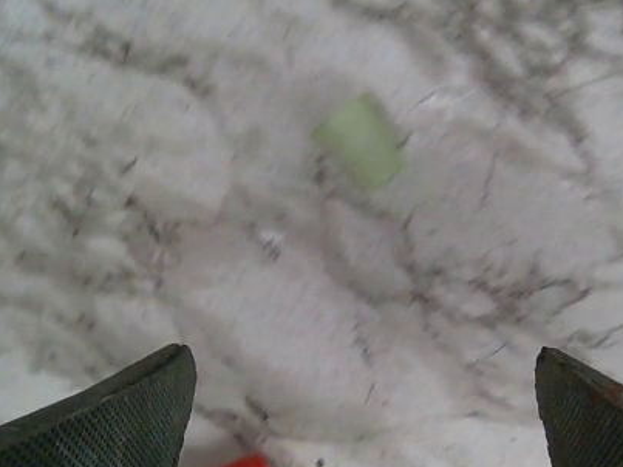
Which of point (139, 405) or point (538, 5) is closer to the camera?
point (139, 405)

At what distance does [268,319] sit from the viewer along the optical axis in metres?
0.280

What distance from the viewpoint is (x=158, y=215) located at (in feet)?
0.962

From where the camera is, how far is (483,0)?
1.039 feet

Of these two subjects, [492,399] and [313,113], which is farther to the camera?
[313,113]

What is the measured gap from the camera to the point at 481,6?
0.316m

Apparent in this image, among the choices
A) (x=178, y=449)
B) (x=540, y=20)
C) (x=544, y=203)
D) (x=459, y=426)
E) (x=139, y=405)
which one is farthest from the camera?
(x=540, y=20)

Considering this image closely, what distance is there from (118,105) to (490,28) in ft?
0.624

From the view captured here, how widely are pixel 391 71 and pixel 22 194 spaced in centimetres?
18.6

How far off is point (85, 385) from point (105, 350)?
0.70 inches

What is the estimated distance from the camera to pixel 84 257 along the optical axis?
0.290 m

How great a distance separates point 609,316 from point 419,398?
0.331 ft

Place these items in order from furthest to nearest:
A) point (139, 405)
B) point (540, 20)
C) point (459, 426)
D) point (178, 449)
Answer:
point (540, 20) → point (459, 426) → point (178, 449) → point (139, 405)

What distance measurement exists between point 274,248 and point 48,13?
0.163 meters

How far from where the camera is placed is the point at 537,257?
0.933ft

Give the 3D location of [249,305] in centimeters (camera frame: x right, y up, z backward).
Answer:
(-2.8, -3.3, -28.2)

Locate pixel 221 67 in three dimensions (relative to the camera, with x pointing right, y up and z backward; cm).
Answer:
(-4.3, 8.1, -31.0)

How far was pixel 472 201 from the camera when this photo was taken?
0.956ft

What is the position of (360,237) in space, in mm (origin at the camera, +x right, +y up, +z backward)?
(24, -2, -289)

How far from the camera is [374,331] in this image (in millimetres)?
278

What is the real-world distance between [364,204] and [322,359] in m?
0.076

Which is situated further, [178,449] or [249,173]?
[249,173]

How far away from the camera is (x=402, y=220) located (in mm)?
290
